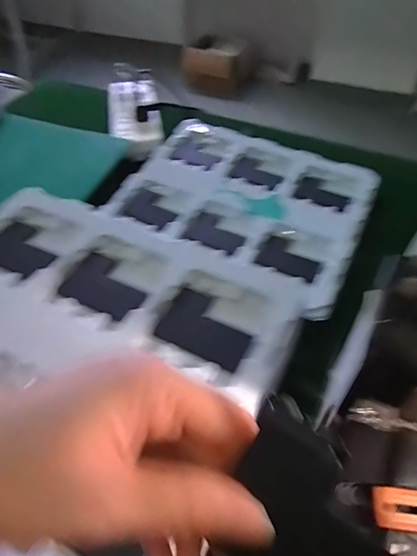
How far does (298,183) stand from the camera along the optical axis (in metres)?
0.556

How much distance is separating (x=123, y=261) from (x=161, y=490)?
25.8 cm

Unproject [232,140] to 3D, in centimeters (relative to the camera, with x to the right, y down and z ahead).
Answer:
(4.0, -22.5, 62.6)

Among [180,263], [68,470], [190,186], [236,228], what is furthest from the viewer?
[190,186]

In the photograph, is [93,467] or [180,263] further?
[180,263]

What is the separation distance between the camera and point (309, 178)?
0.568m

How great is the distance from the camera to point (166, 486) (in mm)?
127

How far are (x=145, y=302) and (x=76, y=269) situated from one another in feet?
0.264

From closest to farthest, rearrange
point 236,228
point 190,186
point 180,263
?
point 180,263, point 236,228, point 190,186

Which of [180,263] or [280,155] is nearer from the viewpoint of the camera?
[180,263]

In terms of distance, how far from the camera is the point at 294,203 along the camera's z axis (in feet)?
1.741

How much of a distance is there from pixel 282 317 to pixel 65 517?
223mm

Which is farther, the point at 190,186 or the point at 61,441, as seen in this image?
the point at 190,186

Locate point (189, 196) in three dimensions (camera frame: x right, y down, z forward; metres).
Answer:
(-0.028, -0.115, 0.546)

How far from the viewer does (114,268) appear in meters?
0.356

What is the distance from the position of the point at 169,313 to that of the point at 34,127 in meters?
0.491

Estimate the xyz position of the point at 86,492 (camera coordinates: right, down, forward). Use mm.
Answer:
(-37, 65, 117)

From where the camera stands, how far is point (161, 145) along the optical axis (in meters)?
0.613

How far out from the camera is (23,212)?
1.322 ft

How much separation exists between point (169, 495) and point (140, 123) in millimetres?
613

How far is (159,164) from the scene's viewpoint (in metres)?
0.584

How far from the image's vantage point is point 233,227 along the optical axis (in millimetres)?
506

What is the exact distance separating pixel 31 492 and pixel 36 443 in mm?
13
